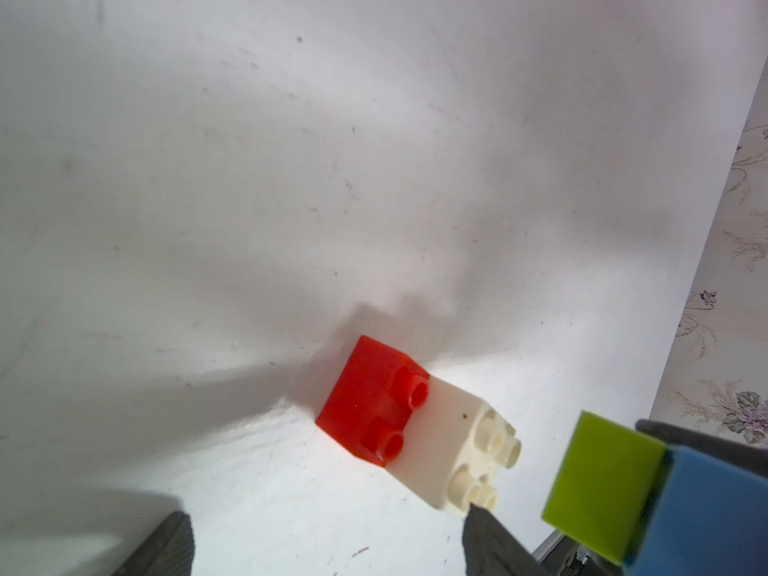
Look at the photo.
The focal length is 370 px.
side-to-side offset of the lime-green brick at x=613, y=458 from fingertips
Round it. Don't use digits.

Right: seven centimetres

